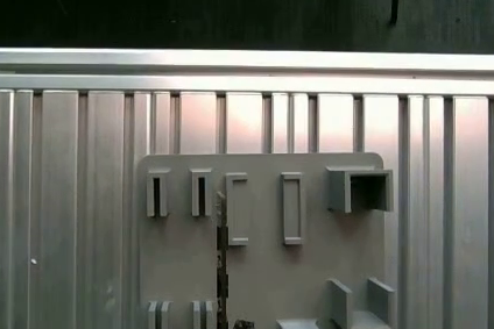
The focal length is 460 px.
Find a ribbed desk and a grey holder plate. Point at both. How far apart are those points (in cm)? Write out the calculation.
Ribbed desk: pixel (54, 224), depth ≈ 39.5 cm
Grey holder plate: pixel (286, 276), depth ≈ 38.8 cm
Difference in the image plane ≈ 20.1 cm
Depth difference = 39.5 - 38.8 = 0.7 cm
Total distance = √(difference in the image plane² + depth difference²) = √(20.1² + 0.7²) = 20.1 cm
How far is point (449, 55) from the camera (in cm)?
39.7
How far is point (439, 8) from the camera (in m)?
1.225
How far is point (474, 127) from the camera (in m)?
0.400
